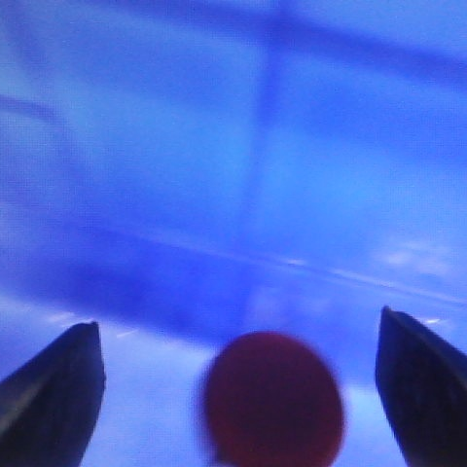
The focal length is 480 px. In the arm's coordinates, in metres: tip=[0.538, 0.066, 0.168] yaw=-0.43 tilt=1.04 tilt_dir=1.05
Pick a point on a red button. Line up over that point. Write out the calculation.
Red button: pixel (274, 399)
Where the gripper would land: (237, 371)
Offset right in the picture: about 0.010 m
Offset up in the picture: about -0.007 m
Picture right, in the arm's axes = (cos(yaw), sin(yaw)) = (cos(-0.43), sin(-0.43)) = (0.909, -0.417)
Picture up, in the arm's axes = (-sin(yaw), cos(yaw)) = (0.417, 0.909)
Move = offset right * picture right + offset up * picture up = 0.010 * (0.909, -0.417) + (-0.007) * (0.417, 0.909) = (0.006, -0.011) m
Target = tip + move = (0.538, 0.066) + (0.006, -0.011) = (0.544, 0.055) m
Length of the move = sqrt(0.006^2 + (-0.011)^2) = 0.013 m
Lined up already (within 0.02 m)? 0.013 < 0.02, so yes
